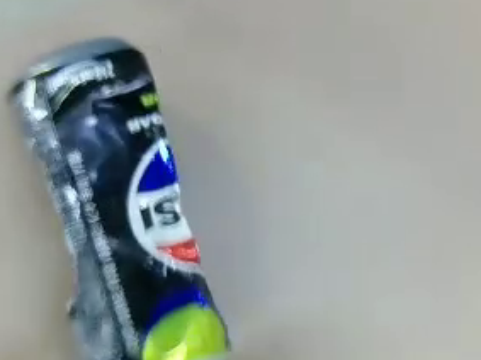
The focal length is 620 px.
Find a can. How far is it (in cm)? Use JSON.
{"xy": [148, 323], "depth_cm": 19.0}
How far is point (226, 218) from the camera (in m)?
0.243
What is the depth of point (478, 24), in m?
0.266
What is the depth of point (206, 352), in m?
0.194
